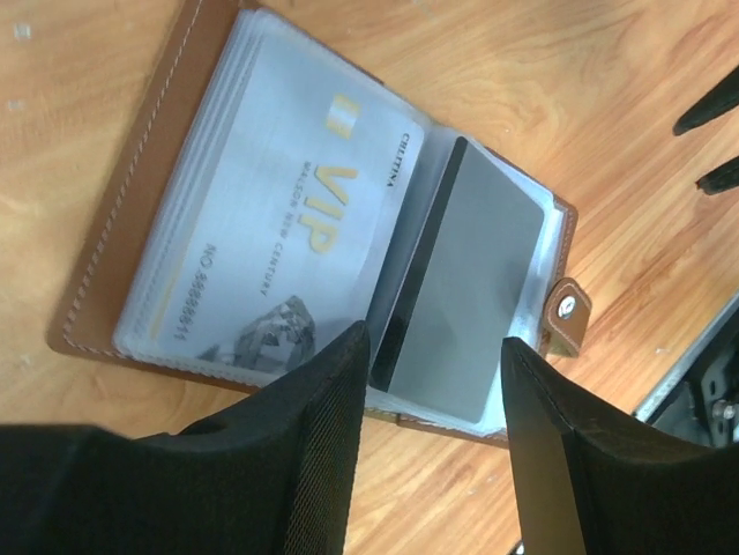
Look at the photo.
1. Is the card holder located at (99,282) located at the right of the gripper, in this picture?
nope
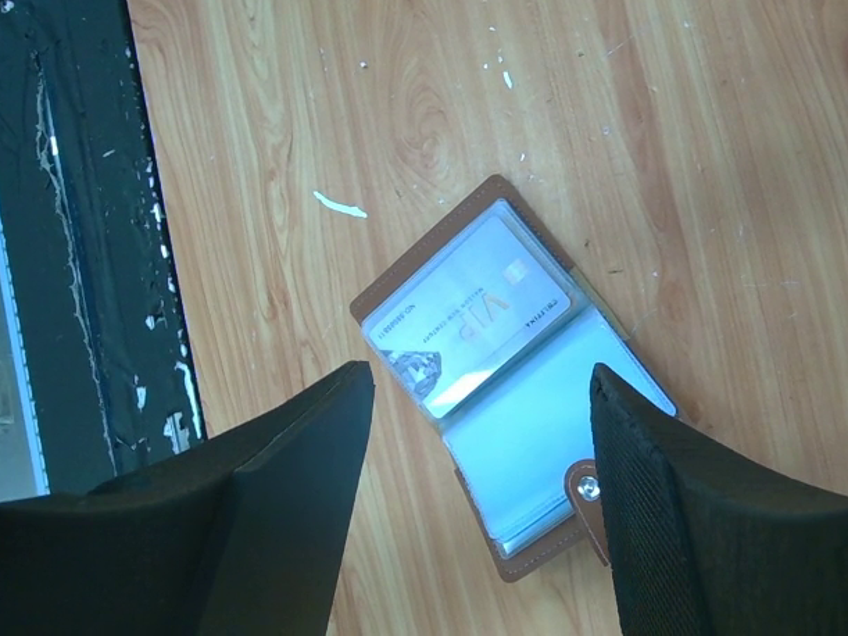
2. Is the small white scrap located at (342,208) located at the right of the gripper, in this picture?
nope
